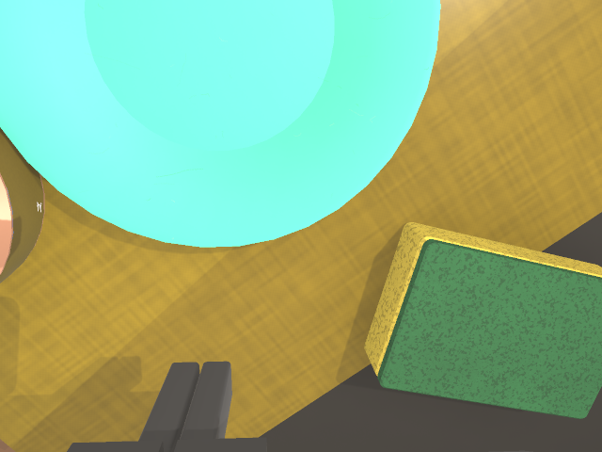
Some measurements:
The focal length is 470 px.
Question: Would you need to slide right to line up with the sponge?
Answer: Yes

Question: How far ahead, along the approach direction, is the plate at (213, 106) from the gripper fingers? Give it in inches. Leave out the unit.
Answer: 2.6

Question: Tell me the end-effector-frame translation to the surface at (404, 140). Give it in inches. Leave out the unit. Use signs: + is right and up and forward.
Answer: [2.9, 2.4, 3.0]

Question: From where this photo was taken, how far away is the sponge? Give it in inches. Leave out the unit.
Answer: 7.4

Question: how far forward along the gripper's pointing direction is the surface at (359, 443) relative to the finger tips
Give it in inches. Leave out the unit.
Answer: 3.3

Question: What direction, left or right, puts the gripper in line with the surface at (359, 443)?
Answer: right

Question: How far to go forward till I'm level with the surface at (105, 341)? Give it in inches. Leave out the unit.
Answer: 2.8

